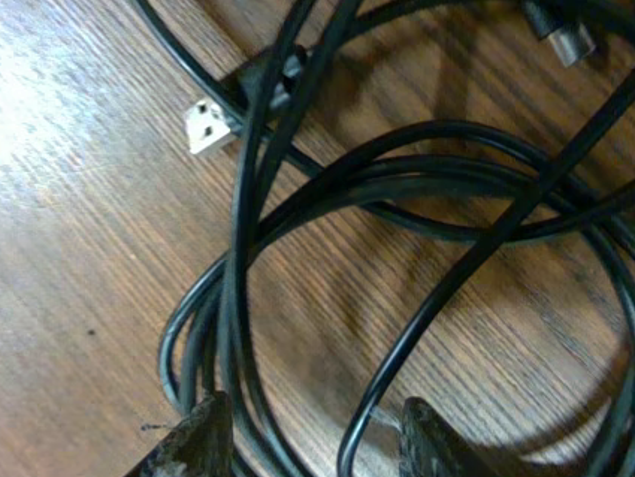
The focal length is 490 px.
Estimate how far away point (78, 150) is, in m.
0.135
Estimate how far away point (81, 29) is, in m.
0.127
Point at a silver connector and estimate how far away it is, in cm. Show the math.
Position in the image: (209, 132)
Opposite edges: (194, 106), (215, 149)
Apparent span = sqrt((215 - 194)**2 + (149 - 106)**2) = 48 px
Real span ~ 1.2 cm
Distance = focal length * real span / apparent span = 490 * 1.2 / 48 = 12.2 cm
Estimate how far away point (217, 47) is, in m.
0.117
